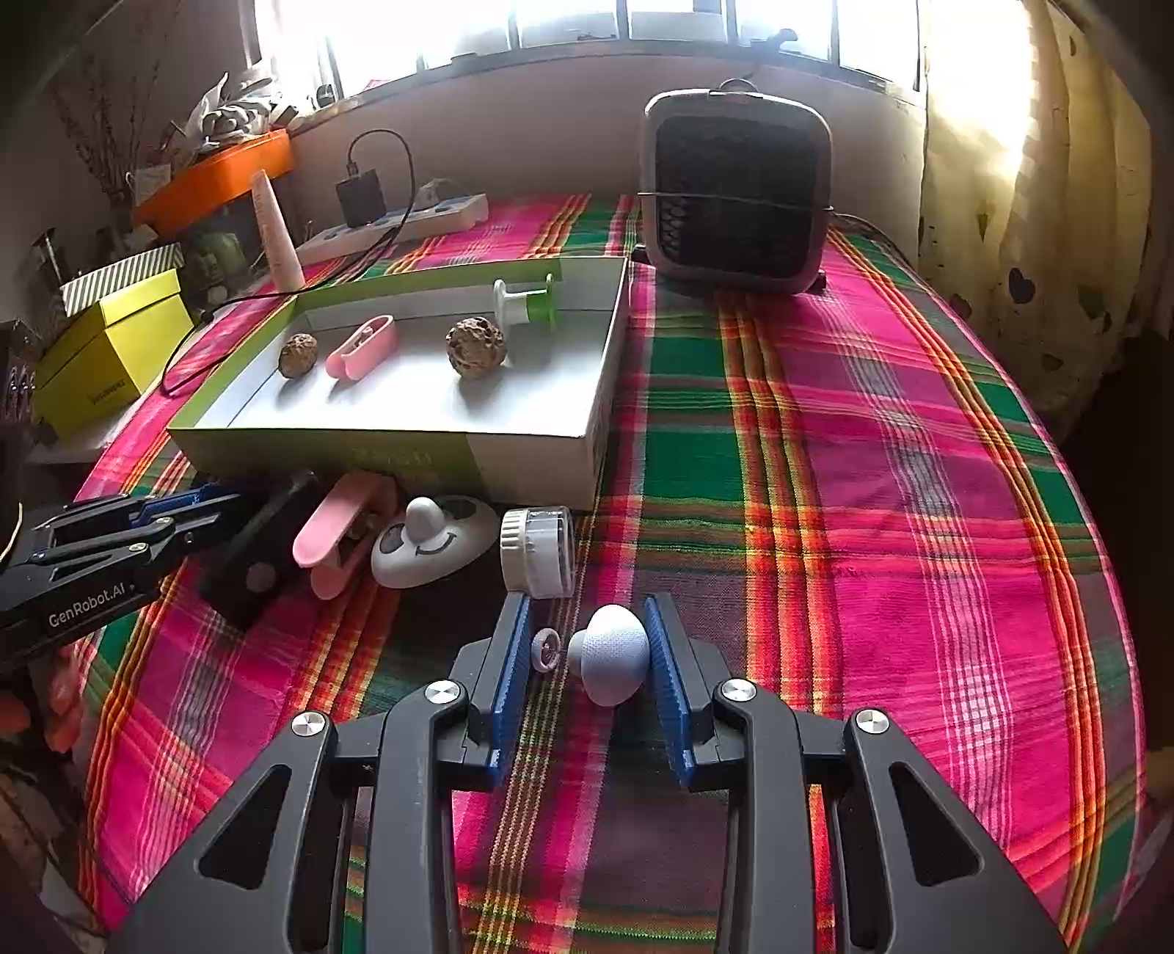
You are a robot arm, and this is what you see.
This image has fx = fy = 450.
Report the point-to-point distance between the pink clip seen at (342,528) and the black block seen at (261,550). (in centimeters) approximately 4.0 cm
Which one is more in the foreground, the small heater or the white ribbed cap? the white ribbed cap
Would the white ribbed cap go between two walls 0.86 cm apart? no
